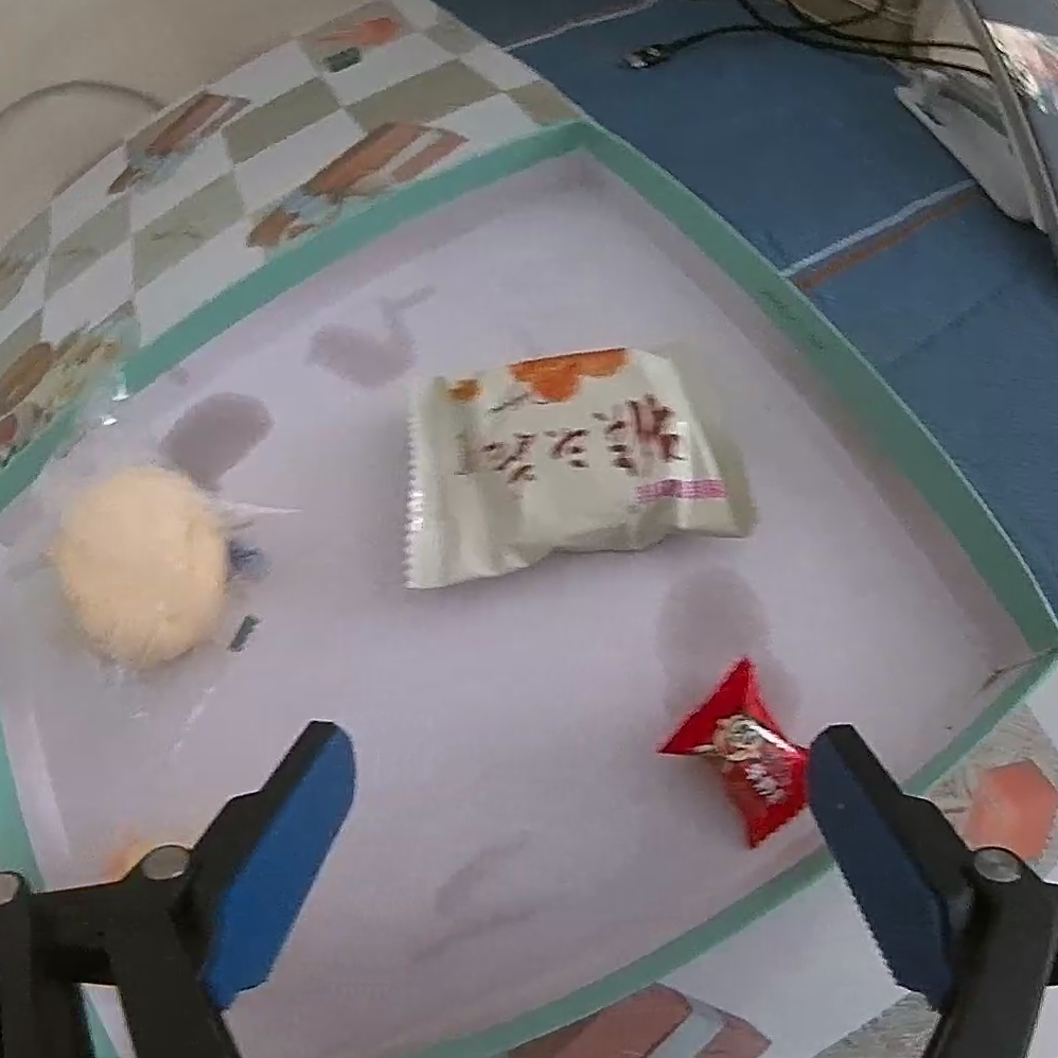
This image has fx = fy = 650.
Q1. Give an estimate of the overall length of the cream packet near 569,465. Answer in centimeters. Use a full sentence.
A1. The length of the cream packet near 569,465 is about 7.9 centimeters.

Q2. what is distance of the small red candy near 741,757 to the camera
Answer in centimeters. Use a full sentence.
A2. From where the picture was taken, the small red candy near 741,757 is about 13.4 centimeters away.

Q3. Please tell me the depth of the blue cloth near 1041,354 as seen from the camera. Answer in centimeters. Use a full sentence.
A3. The distance between the lens and the blue cloth near 1041,354 is 18.5 centimeters.

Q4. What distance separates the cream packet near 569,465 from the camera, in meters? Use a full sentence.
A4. The distance from the camera to the cream packet near 569,465 is 0.159 meters.

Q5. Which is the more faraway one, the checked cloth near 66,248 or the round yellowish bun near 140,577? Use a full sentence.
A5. From the camera's viewpoint, the farther of the checked cloth near 66,248 and the round yellowish bun near 140,577 is the checked cloth.

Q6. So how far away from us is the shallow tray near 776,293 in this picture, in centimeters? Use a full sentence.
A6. The shallow tray near 776,293 appears at a camera distance of 17.0 centimeters.

